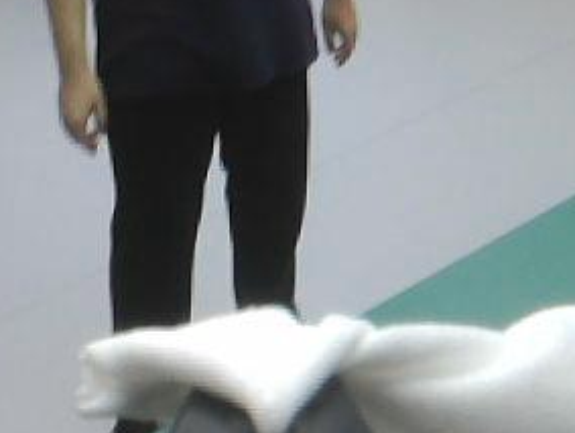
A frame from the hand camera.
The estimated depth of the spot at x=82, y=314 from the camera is 2746 mm.
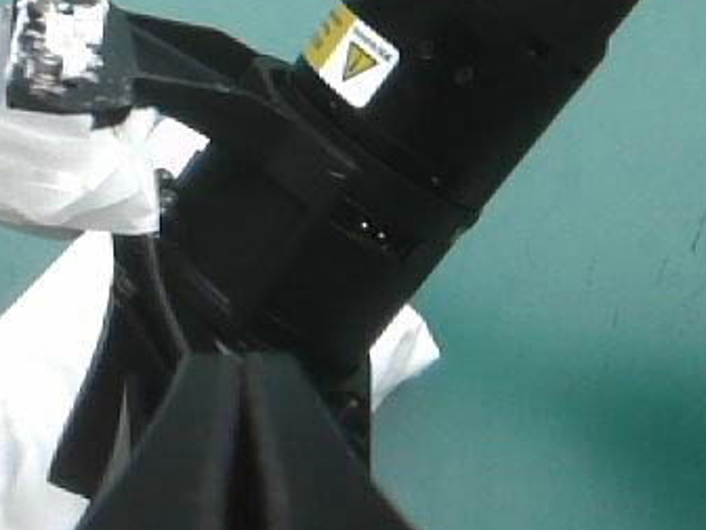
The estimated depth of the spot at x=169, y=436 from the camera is 96 mm.
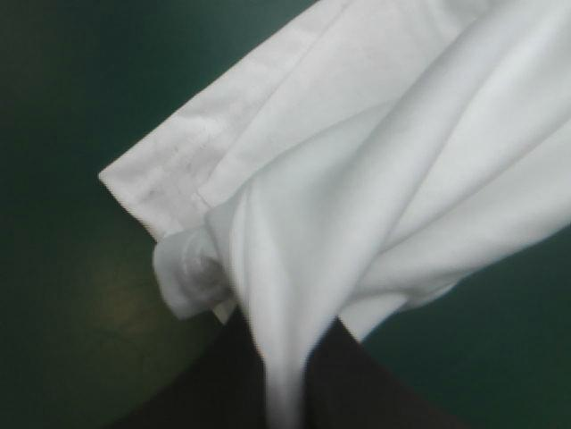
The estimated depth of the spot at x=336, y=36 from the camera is 205 mm.
